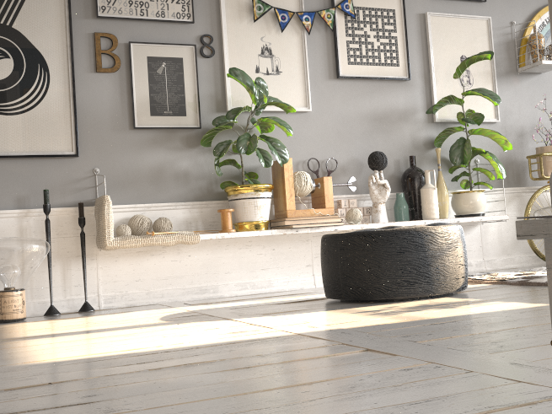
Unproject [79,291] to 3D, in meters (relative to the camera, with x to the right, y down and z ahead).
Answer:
(-1.12, 0.48, 4.33)

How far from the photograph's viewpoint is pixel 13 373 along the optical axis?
214cm

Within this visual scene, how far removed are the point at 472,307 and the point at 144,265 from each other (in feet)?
7.14

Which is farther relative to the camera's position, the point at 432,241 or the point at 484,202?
the point at 484,202

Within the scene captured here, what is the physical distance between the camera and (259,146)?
15.8 ft

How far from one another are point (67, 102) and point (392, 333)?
273 centimetres

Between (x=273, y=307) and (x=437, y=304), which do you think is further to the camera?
(x=273, y=307)

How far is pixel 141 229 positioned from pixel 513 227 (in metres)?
2.82

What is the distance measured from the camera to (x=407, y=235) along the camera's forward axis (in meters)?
3.41

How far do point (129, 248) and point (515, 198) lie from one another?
2.98 m

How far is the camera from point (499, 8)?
5.62 meters

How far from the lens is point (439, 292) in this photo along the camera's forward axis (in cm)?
344

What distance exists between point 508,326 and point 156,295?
2604mm

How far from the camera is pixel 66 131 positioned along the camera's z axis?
4.34 m

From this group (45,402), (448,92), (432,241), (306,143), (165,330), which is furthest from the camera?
(448,92)

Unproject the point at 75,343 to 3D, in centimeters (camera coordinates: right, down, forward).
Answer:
(-73, 50, 276)

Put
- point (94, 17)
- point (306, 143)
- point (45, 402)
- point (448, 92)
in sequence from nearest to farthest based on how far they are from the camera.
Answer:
point (45, 402)
point (94, 17)
point (306, 143)
point (448, 92)

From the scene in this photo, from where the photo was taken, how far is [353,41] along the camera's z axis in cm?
509

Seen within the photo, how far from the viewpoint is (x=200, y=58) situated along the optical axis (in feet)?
15.4

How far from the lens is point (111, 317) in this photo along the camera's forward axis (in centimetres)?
373

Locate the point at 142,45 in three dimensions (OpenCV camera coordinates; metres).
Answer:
(-0.81, -0.98, 4.54)

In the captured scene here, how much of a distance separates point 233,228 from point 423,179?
4.45ft

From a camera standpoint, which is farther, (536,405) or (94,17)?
(94,17)
